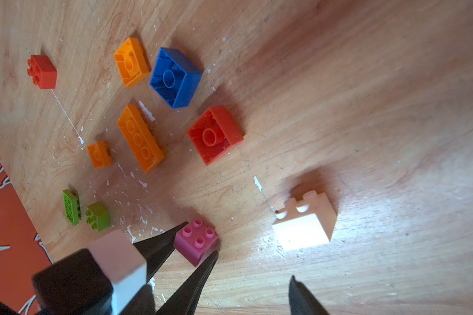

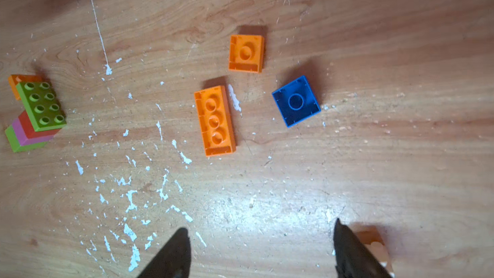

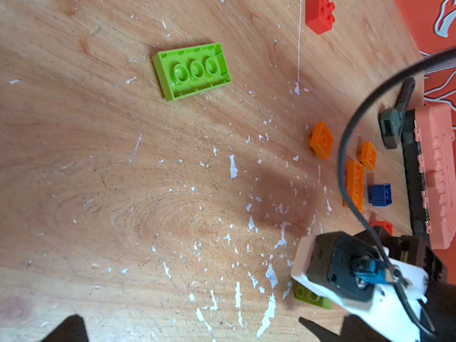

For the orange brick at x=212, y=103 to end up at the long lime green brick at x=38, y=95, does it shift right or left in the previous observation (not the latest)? Left.
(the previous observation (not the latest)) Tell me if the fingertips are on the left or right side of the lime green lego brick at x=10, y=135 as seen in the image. Right.
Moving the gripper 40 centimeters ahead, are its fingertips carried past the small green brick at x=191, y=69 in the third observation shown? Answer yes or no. Yes.
